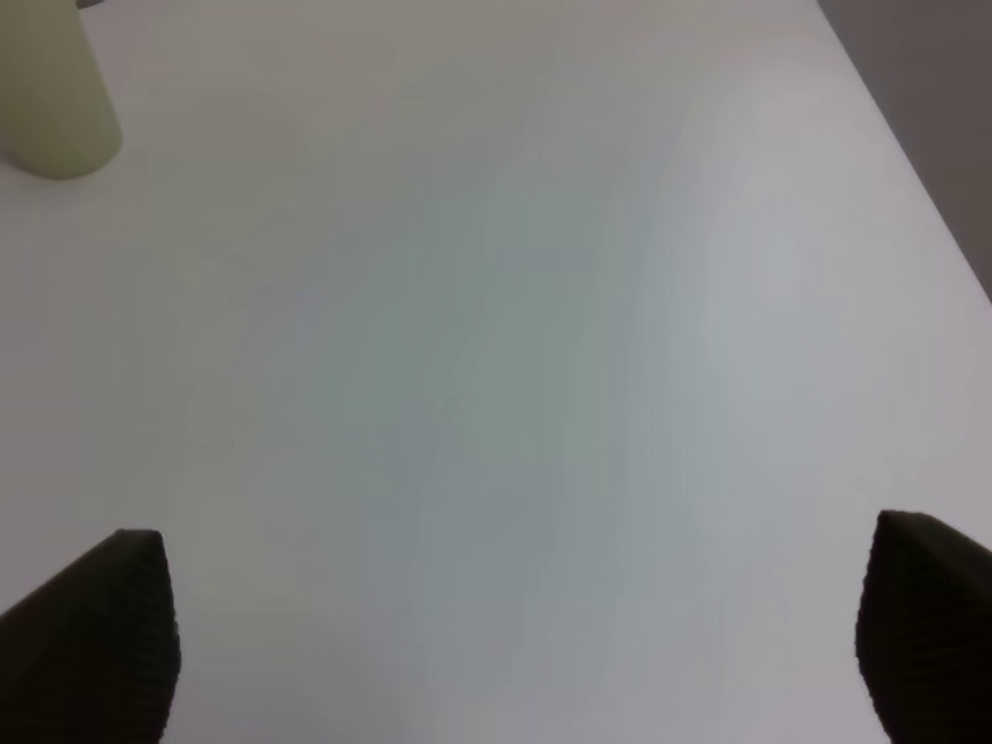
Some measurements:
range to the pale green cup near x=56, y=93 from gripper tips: 44.5 centimeters
